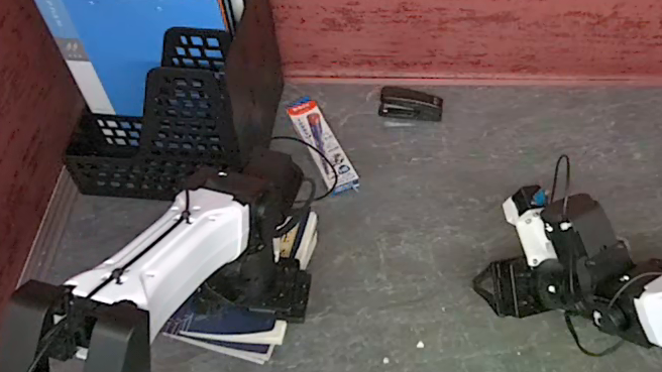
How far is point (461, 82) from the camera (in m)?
1.258
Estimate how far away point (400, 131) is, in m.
1.171
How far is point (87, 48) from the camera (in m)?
0.964
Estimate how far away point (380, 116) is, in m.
1.192
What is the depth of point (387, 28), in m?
1.176
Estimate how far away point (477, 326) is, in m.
0.956
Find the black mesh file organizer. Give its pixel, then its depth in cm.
(217, 94), 88.2 cm
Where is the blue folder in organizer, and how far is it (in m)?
(111, 36), 0.940 m
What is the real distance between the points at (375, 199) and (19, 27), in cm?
55.8
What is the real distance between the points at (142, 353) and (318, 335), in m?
0.477
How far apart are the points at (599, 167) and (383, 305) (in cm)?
40.4
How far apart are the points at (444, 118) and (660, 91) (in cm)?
37.2
